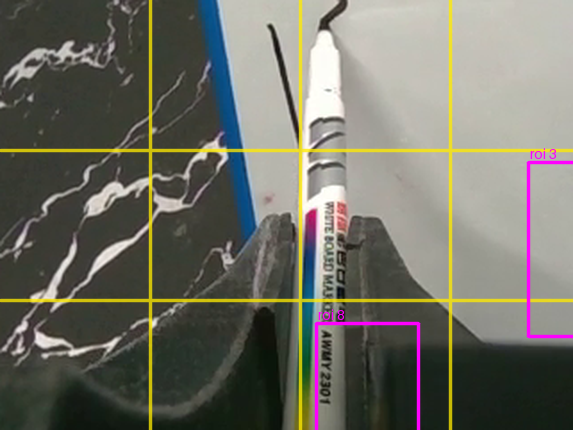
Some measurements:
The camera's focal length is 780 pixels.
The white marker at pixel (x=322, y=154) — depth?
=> Looks like 16.4 centimeters.
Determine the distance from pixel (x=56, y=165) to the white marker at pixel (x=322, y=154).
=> Around 24.3 centimeters, point to point.
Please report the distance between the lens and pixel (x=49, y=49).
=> I'd say 41.4 centimeters.
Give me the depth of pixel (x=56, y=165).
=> Depth: 37.7 centimeters.
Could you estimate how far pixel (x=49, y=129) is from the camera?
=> Depth: 38.9 centimeters.
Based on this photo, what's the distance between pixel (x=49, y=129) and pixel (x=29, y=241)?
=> I get 6.0 centimeters.
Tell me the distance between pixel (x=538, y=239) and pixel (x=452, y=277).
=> The distance is about 3.2 centimeters.
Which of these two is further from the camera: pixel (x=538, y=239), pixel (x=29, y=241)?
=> Pixel (x=29, y=241) is deeper.
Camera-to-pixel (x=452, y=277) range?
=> Maybe 23.3 centimeters.
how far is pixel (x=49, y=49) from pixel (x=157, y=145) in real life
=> Roughly 10.3 centimeters.
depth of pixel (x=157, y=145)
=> I'd estimate 35.8 centimeters.
